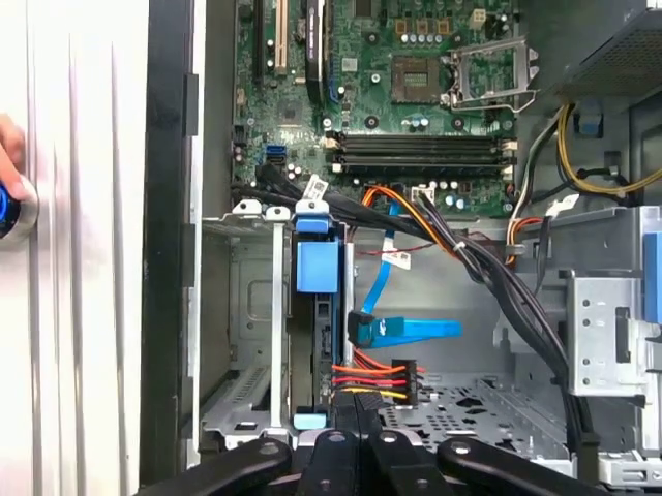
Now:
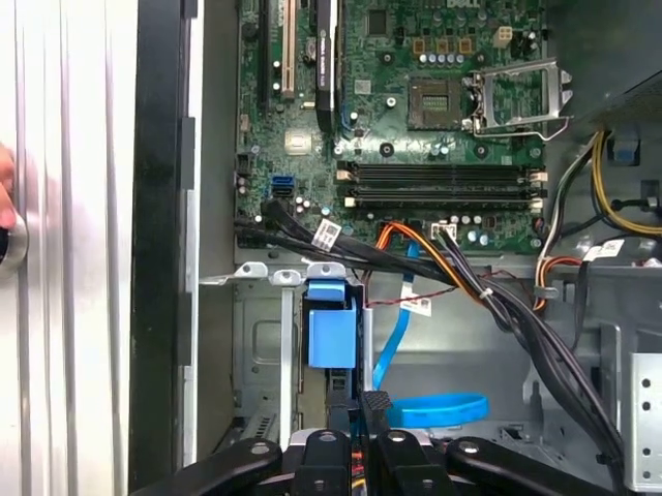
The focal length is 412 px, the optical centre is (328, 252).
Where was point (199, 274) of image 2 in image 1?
[201, 212]
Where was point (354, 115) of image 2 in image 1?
[341, 89]
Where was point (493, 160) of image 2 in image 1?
[469, 132]
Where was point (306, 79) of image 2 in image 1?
[298, 57]
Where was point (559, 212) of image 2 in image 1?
[528, 178]
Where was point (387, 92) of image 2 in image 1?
[372, 69]
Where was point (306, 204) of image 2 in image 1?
[297, 170]
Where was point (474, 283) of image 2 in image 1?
[448, 237]
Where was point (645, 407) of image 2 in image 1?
[585, 324]
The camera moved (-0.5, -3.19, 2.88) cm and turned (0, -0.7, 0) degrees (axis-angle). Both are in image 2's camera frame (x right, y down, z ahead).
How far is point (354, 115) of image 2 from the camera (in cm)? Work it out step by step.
Same point in image 1: (341, 89)
Lens distortion: small
With the camera's turn undone = (341, 89) rotated by (0, 0.7, 0) degrees = (346, 89)
Shift in y = 89 - 115 = -26 px
Pixels from centre = 89 - 252 = -163 px
Depth = (focal length * move down - pixels from centre * move ahead) / shift = (412 * (-3.19) - (-163) * 2.88) / (-26) = (-1314.28 - (-469.44)) / (-26) = -844.84 / (-26) = 32.5 cm
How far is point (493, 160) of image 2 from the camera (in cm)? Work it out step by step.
Same point in image 1: (469, 132)
Lens distortion: small
With the camera's turn undone = (469, 132) rotated by (0, 0.7, 0) degrees = (475, 131)
Shift in y = 131 - 160 = -29 px
Pixels from centre = 131 - 252 = -121 px
Depth = (focal length * move down - pixels from centre * move ahead) / shift = (412 * (-3.19) - (-121) * 2.88) / (-29) = (-1314.28 - (-348.48)) / (-29) = -965.8 / (-29) = 33.3 cm
